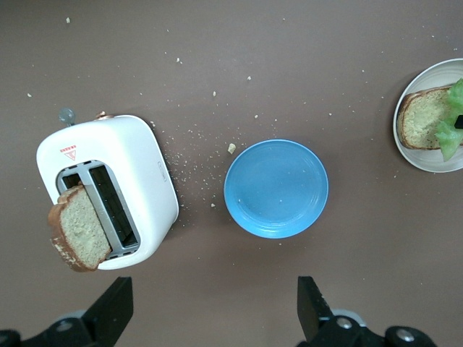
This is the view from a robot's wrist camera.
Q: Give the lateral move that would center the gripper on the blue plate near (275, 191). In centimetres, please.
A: 9.2 cm to the right.
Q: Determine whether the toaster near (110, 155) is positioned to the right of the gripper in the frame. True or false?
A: False.
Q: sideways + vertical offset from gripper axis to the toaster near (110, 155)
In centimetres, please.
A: 15.8 cm to the left, then 7.2 cm up.
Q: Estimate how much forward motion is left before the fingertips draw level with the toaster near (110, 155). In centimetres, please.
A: 22.2 cm.
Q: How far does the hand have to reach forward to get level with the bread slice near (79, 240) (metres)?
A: 0.193 m.
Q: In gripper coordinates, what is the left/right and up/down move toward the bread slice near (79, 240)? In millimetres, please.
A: 189 mm to the left, then 37 mm down.
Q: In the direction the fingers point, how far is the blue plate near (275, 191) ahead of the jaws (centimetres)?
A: 38.9 cm.
